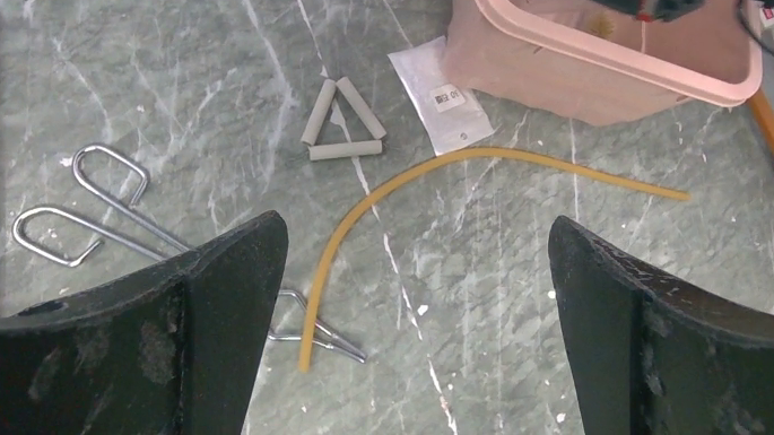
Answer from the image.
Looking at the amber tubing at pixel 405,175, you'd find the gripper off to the right in this shot.
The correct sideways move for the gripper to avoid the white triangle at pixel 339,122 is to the right.
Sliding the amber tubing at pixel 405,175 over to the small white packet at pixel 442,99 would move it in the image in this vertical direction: up.
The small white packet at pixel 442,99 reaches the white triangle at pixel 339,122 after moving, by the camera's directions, 8.1 cm left, 2.1 cm down and 2.7 cm back.
